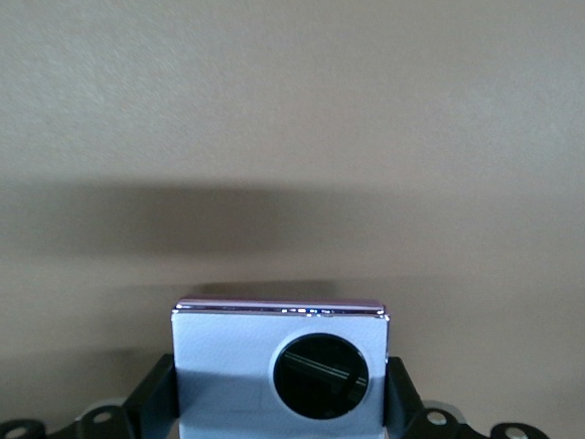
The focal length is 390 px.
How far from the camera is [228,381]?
0.142 m

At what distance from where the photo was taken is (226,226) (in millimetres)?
163

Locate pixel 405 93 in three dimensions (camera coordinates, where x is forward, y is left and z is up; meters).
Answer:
(0.174, -0.051, 0.057)

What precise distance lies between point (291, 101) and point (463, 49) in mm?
88

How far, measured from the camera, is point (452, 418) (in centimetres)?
10.6

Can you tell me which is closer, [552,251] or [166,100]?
[166,100]

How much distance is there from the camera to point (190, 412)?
0.473 ft

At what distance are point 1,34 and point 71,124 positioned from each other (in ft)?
0.107

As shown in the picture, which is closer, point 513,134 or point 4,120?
point 4,120

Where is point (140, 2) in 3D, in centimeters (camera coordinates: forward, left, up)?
(13.9, 5.3, 7.6)

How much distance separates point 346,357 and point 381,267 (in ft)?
0.200

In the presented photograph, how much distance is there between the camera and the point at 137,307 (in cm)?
15.8

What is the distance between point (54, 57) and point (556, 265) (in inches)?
10.37

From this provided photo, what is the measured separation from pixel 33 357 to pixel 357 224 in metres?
0.141

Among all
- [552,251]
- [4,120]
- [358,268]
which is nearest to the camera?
[4,120]

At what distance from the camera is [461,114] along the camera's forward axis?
0.185 metres

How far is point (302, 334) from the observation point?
0.138 metres

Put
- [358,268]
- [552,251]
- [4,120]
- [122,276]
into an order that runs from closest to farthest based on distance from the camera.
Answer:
[4,120] < [122,276] < [358,268] < [552,251]

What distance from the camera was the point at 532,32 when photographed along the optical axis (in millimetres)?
187

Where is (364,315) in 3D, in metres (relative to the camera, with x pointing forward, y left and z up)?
(0.136, -0.026, -0.034)

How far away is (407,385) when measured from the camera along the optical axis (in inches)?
4.97

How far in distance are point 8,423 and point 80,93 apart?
104 millimetres
